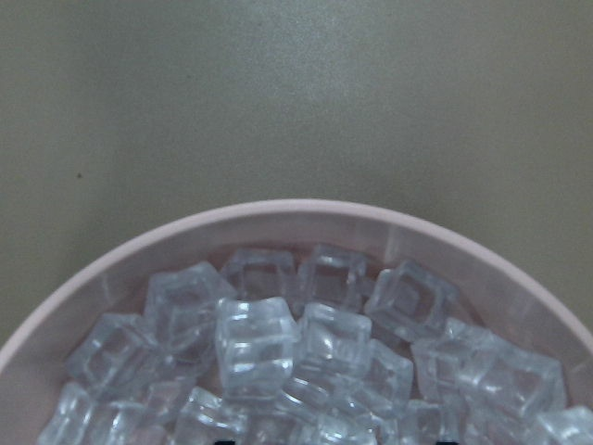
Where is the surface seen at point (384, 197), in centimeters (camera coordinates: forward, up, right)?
(21.5, 1.2, 4.3)

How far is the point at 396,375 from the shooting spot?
0.166m

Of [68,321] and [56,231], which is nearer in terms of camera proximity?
[68,321]

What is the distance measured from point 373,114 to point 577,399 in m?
0.148

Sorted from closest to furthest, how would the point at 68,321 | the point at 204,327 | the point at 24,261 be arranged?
the point at 68,321, the point at 204,327, the point at 24,261

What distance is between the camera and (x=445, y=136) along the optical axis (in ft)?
0.712

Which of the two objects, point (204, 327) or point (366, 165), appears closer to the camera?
point (204, 327)

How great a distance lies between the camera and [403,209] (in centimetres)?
21.5

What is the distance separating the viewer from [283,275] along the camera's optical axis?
0.154 metres

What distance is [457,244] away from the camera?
0.121 m

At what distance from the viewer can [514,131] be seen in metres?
0.216

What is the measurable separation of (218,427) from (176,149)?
0.132 metres

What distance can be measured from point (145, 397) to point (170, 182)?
105mm

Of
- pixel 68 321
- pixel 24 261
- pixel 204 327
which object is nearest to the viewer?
pixel 68 321

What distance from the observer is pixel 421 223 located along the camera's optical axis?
0.123 meters

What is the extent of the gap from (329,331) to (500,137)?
13.6 centimetres

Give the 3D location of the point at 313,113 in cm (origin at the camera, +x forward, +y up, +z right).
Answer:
(21.9, 5.5, 0.8)

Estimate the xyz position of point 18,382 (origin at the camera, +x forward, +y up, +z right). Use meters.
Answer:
(0.124, -0.047, -0.081)

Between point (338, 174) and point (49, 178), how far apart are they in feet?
0.484

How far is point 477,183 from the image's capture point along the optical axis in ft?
0.705

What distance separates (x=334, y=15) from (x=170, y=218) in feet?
0.442

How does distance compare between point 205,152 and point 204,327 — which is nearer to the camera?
point 204,327

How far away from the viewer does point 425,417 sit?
0.540 feet
